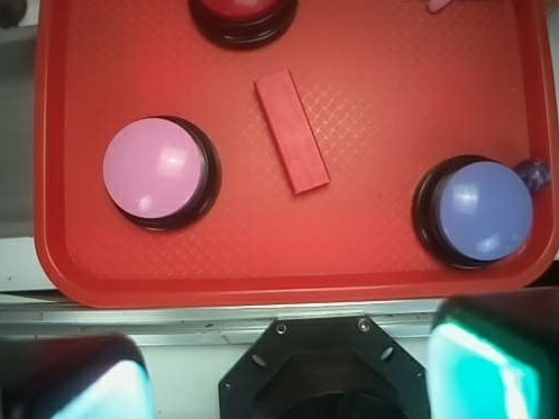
Q: Does point (463, 98) sit beyond the 7 inches mark from the camera? (Y/N)
A: Y
Q: If you stretched a string from point (200, 320) straight to point (203, 263), how long would it be?
A: The actual distance between point (200, 320) and point (203, 263) is close to 1.7 inches.
Q: Give the depth of point (200, 320) relative to the camera.
A: Relative to the camera, point (200, 320) sits at a depth of 11.1 inches.
Q: Report the depth value at point (203, 263).
A: By my estimate, point (203, 263) is 11.3 inches from the camera.
Q: Could you tell me how far apart point (457, 38) and point (97, 53) really are?
A: A string stretched from point (457, 38) to point (97, 53) would measure 11.6 inches.
Q: what is distance between point (57, 27) and point (463, 98)
A: Measured in 3D, the distance from point (57, 27) to point (463, 98) is 13.2 inches.
Q: how far away is point (457, 38) from the camera in this shot
A: Point (457, 38) has a depth from the camera of 11.6 inches.
